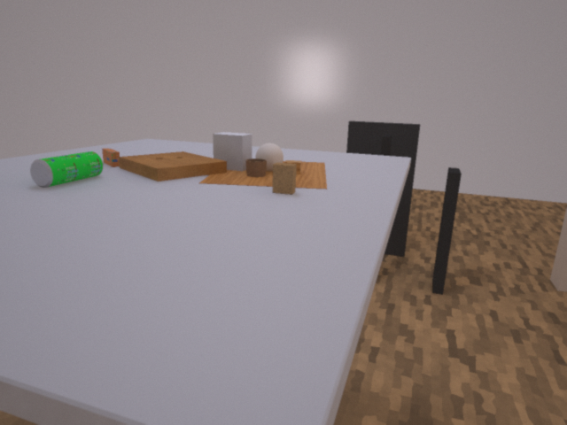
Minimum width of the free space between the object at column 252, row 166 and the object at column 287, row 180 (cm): 12.5
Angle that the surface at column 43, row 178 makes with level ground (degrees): 89
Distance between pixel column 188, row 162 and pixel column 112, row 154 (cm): 20.9
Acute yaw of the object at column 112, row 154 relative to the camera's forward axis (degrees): 38
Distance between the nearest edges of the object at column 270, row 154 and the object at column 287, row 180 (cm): 16.7
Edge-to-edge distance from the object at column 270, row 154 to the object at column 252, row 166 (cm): 0.9
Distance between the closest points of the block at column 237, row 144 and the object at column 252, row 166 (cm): 3.7
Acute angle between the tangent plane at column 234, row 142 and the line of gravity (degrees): 0
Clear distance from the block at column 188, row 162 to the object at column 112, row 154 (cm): 2.3
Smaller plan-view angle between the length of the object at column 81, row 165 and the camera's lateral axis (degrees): 71
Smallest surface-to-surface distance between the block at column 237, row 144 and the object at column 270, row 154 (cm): 2.3
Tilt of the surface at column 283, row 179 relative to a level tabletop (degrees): 90
